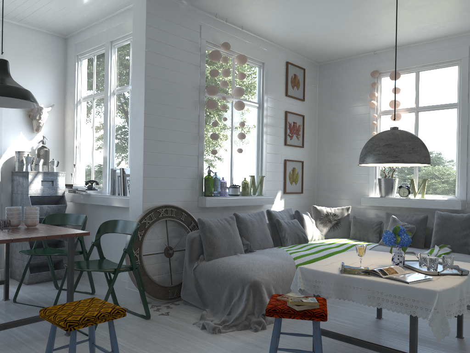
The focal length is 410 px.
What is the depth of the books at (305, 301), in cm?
282.4
